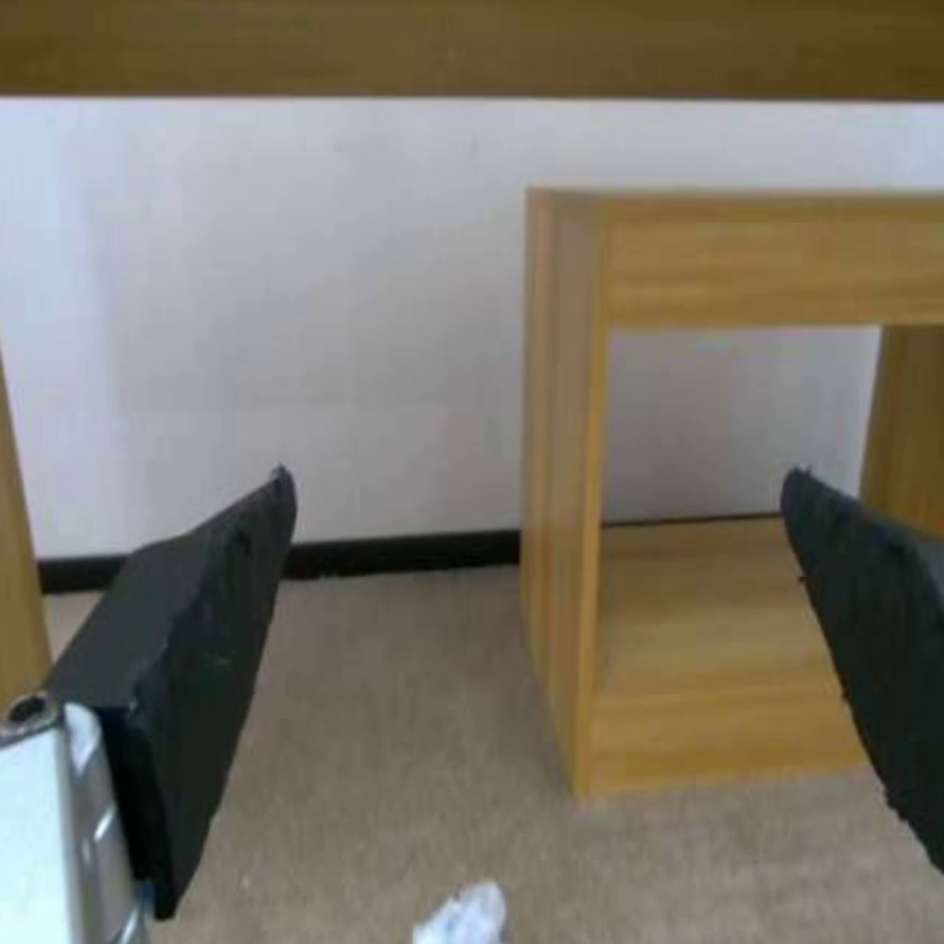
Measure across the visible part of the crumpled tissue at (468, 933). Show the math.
True span ~ 7.4 cm
Opposite edges: (413, 933), (505, 933)
Apparent span = 505 - 413 = 92 px
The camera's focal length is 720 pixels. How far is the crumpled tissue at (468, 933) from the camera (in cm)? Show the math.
Distance = focal length * true span / apparent span = 720 * 7.4 / 92 = 57.9 cm
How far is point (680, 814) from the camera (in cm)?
74.9
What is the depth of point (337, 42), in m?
0.746
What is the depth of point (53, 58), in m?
0.716
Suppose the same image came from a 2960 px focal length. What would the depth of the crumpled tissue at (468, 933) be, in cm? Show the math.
Distance = focal length * true span / apparent span = 2960 * 7.4 / 92 = 238.1 cm
